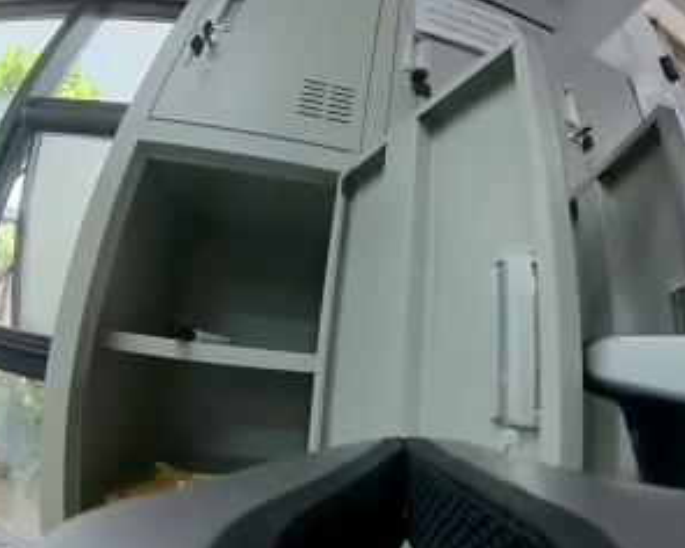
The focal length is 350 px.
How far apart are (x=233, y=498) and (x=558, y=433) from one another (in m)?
0.131

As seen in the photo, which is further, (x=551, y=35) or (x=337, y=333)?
(x=551, y=35)

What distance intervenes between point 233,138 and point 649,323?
1.543 ft

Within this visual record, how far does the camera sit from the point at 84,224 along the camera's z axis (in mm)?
342

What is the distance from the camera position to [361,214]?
36.3 centimetres

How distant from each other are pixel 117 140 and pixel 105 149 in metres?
1.135

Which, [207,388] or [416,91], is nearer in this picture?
[416,91]

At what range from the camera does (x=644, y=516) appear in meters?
0.047

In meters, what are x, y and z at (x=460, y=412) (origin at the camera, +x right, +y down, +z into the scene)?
(0.066, 0.081, 0.187)

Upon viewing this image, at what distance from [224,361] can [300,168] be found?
0.745ft

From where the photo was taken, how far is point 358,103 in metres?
0.433

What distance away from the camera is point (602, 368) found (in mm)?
130

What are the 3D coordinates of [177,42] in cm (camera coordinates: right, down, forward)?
(-23.5, -30.9, 41.8)

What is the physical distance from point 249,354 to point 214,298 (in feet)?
0.992

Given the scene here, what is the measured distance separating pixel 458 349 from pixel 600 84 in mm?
741

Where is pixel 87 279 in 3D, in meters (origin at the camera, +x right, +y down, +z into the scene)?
(-0.260, 0.006, 0.329)

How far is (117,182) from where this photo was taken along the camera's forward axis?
35.9 cm

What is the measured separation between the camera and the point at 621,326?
265 millimetres

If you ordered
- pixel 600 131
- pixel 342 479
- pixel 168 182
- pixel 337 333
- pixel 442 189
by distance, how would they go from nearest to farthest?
1. pixel 342 479
2. pixel 442 189
3. pixel 337 333
4. pixel 168 182
5. pixel 600 131

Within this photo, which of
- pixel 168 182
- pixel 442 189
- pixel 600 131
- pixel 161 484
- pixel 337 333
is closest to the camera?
pixel 442 189

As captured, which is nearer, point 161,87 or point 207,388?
point 161,87

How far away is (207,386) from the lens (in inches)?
23.08

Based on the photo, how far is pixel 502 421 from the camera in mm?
157
